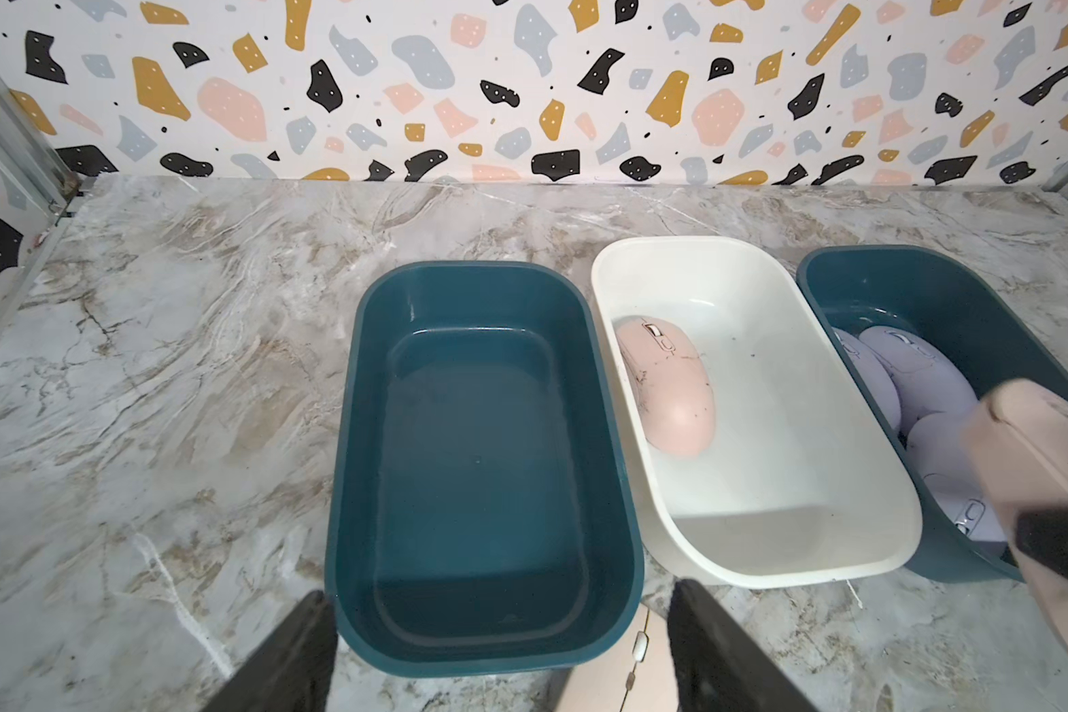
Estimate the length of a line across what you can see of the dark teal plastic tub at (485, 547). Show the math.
Real size ≈ 24.2 cm
Edge pixels: (484, 262), (484, 673)
Apparent size = 673 - 262 = 411 px
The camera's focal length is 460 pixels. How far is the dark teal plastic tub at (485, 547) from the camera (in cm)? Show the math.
Depth = focal length * real size / apparent size = 460 * 24.2 / 411 = 27.1 cm
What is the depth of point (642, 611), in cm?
27.1
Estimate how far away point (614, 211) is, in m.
0.478
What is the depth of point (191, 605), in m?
0.269
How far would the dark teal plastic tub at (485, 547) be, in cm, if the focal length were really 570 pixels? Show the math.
Depth = focal length * real size / apparent size = 570 * 24.2 / 411 = 33.6 cm
